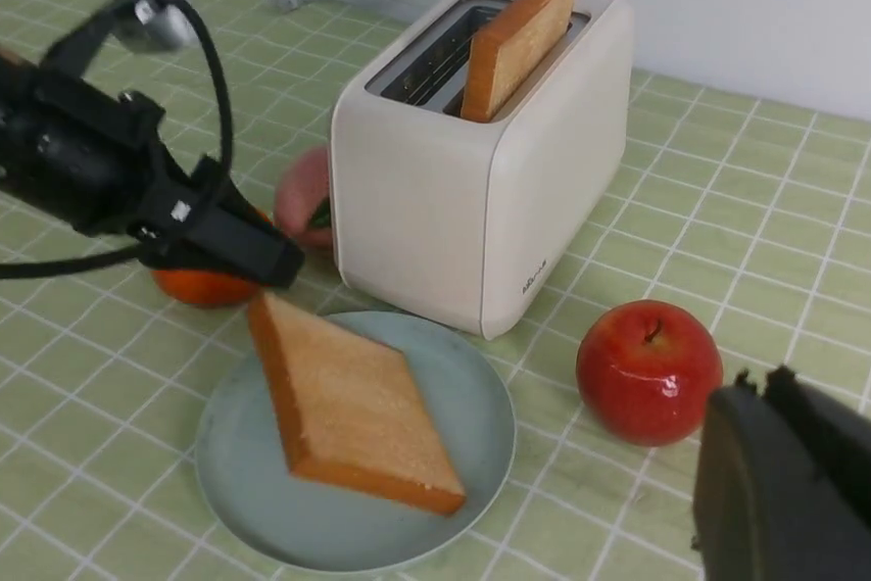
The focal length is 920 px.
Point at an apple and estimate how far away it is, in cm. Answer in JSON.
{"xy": [648, 370], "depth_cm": 50.3}
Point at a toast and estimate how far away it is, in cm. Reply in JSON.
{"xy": [517, 38], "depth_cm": 50.5}
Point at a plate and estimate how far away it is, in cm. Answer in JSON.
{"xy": [331, 531], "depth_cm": 50.8}
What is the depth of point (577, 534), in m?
0.504
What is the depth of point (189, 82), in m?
0.917
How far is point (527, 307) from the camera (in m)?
0.601
